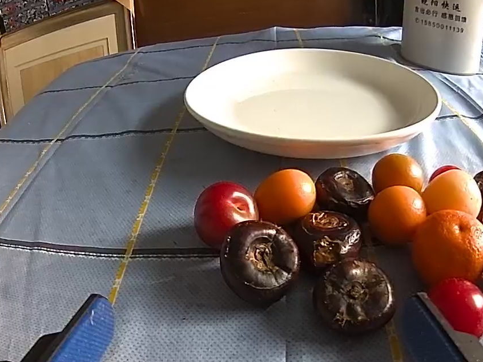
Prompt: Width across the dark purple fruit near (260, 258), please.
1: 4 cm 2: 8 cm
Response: 1

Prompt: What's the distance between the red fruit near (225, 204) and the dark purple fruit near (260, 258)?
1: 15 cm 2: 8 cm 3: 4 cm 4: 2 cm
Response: 3

